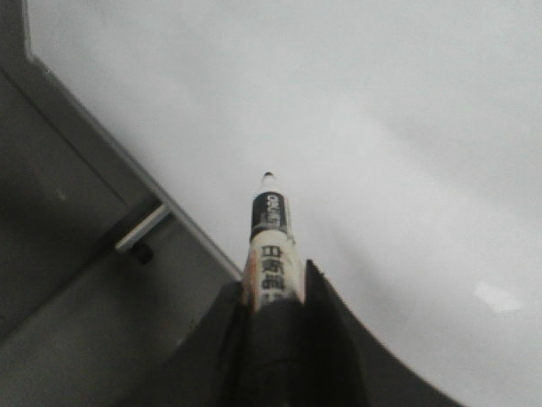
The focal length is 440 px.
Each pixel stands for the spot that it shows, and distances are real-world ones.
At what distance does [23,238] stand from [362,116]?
990 mm

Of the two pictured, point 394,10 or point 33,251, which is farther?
point 33,251

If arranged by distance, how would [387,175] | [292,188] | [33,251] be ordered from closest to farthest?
1. [387,175]
2. [292,188]
3. [33,251]

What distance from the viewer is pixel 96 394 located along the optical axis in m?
1.11

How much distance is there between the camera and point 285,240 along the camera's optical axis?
13.6cm

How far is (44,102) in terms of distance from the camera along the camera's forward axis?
86.3cm

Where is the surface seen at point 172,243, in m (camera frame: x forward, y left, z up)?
(1.289, 0.289, -0.119)

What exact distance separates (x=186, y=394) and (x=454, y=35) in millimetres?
232

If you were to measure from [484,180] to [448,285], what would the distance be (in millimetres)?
80

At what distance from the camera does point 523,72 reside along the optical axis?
0.21m

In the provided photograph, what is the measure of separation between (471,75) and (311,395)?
217 millimetres

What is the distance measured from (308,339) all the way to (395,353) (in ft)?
0.96

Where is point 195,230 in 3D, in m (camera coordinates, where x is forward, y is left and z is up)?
(0.506, 0.087, -0.031)

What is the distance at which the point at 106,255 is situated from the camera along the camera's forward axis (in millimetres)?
1287

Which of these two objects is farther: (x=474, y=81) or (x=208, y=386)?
(x=474, y=81)

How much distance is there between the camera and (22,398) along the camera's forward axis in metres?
1.14

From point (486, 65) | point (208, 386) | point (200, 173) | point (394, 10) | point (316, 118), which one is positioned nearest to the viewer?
point (208, 386)

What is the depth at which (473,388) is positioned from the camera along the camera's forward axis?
30.5 cm

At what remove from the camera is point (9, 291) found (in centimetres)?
110.1

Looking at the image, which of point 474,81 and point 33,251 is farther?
point 33,251

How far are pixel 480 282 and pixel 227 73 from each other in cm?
26.1

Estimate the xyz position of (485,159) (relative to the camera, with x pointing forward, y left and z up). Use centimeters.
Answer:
(24.3, -11.8, 2.4)

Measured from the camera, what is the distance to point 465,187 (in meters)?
0.26
